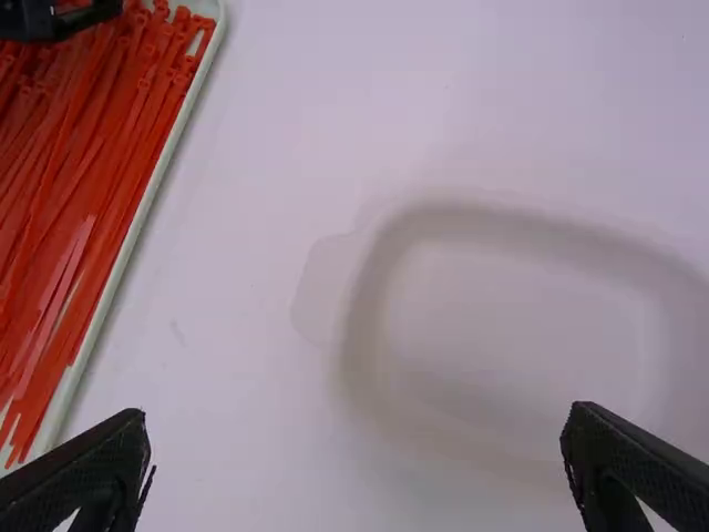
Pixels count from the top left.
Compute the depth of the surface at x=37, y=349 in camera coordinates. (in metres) 0.280
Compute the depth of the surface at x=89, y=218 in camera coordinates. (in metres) 0.296
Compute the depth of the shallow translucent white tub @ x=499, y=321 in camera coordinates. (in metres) 0.252
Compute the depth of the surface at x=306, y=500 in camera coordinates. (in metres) 0.244
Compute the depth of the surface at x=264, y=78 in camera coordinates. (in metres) 0.316
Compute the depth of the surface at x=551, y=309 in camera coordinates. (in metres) 0.250
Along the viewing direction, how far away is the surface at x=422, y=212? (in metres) 0.243
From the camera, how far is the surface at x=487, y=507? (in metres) 0.233
